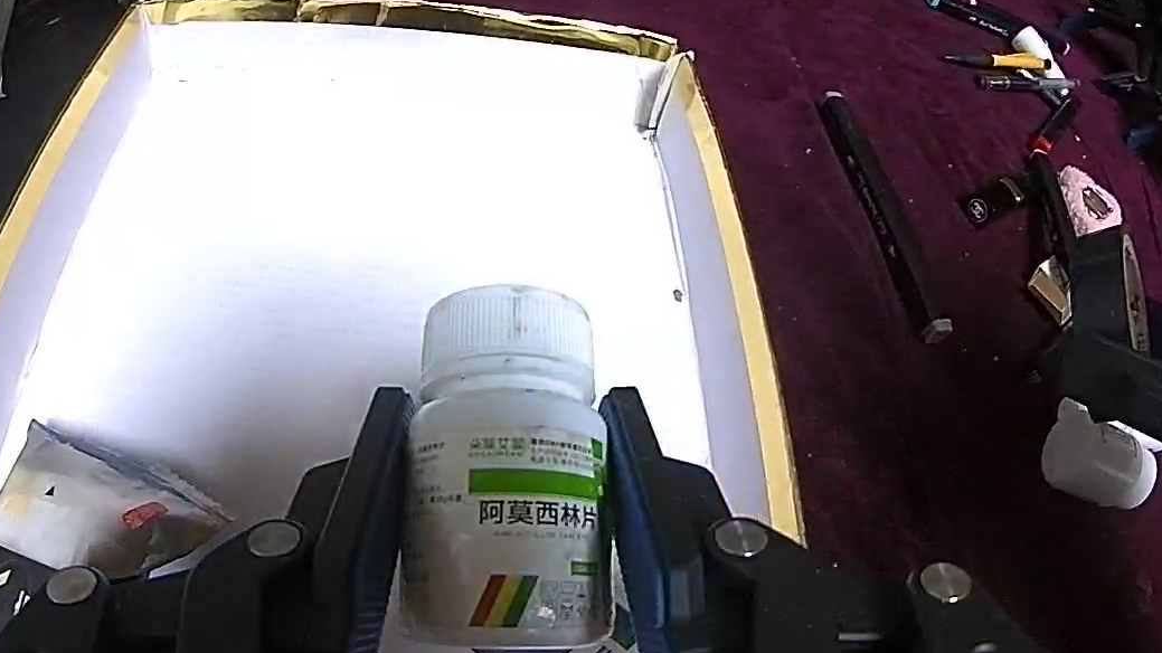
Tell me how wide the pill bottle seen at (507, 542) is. 3.0 centimetres.
